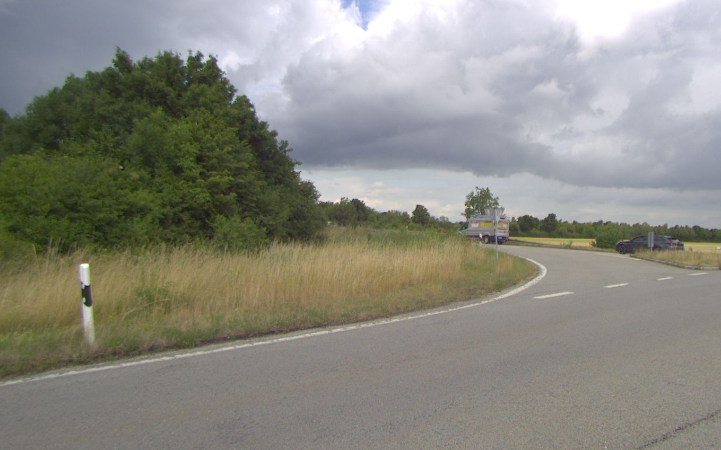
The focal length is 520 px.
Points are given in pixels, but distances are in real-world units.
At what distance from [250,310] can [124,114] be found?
65.7ft

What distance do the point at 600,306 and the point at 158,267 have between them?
341 inches

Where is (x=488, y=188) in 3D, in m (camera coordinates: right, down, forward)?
(15.84, -4.35, 63.47)

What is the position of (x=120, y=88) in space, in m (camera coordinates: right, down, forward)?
(-11.79, -6.50, 26.81)

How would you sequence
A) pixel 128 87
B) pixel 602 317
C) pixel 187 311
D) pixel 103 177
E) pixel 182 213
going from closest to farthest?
1. pixel 602 317
2. pixel 187 311
3. pixel 103 177
4. pixel 182 213
5. pixel 128 87

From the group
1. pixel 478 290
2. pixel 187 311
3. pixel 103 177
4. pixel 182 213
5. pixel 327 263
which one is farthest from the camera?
pixel 182 213

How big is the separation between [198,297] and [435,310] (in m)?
4.30

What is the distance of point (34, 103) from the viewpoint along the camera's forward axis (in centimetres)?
2885

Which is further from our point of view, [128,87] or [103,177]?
[128,87]

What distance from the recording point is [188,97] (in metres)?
25.7

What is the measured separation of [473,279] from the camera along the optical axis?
14.0 m

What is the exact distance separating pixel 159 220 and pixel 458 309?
14696 mm

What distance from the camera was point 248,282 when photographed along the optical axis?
10884 millimetres

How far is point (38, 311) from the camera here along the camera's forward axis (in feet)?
25.6

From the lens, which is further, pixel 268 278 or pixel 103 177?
pixel 103 177

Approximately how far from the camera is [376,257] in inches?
586

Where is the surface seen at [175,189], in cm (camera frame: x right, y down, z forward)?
(-704, -130, 2066)

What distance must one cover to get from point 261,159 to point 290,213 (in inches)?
153

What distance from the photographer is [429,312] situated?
8.89 meters

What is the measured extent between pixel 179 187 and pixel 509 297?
1454 centimetres

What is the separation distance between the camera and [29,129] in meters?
28.8

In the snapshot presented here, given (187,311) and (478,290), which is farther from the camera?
(478,290)

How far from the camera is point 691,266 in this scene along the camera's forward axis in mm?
17802
